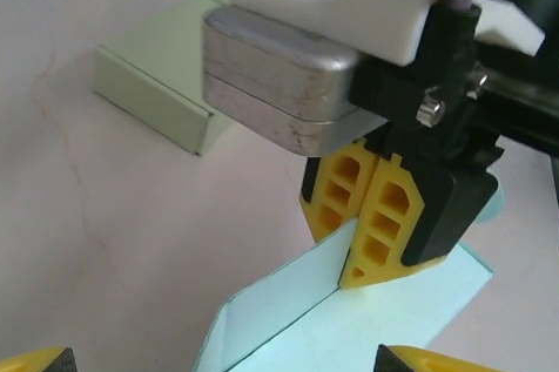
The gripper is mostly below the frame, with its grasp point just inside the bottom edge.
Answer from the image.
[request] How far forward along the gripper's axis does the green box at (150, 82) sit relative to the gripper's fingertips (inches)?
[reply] Close to 10.5 inches.
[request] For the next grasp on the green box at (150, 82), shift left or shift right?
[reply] Left, I think.
